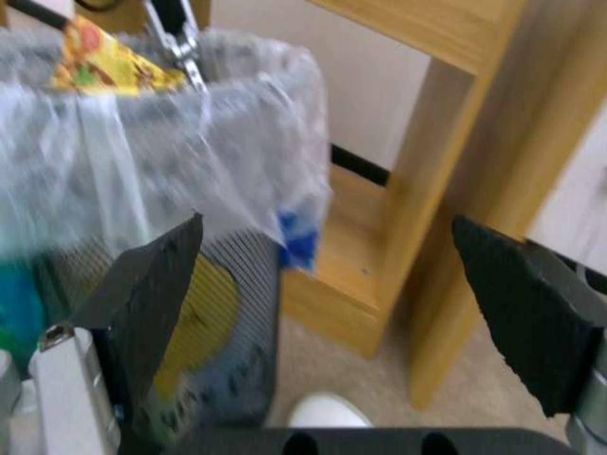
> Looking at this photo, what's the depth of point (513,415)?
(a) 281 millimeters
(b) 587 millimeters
b
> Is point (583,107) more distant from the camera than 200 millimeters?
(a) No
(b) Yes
b
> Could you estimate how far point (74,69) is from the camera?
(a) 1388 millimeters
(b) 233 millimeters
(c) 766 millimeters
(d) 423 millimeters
b
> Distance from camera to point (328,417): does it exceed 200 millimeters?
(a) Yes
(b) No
a
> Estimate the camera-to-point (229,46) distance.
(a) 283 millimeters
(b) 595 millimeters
a
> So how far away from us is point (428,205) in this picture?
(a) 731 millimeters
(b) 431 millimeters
b
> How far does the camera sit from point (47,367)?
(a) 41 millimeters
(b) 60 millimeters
b
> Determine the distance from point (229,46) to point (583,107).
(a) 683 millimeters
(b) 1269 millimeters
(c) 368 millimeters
c
